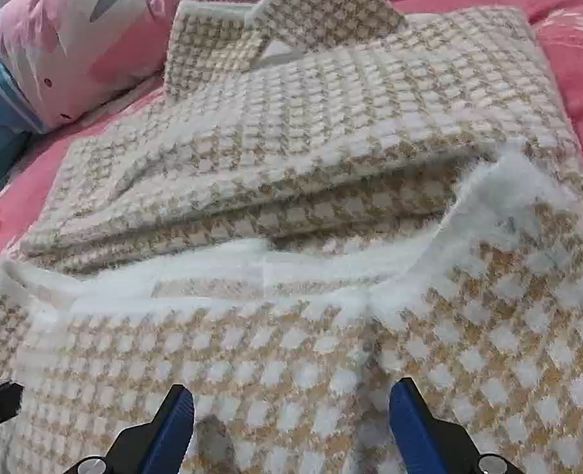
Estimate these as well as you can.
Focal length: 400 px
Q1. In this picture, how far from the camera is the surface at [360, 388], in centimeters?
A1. about 11.3cm

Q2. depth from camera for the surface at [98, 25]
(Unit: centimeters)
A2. about 47.7cm

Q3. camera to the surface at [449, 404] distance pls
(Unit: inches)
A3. about 4.3in

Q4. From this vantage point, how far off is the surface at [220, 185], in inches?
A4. about 7.8in

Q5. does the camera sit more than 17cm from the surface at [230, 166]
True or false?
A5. true

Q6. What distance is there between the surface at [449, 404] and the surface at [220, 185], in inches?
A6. about 5.8in

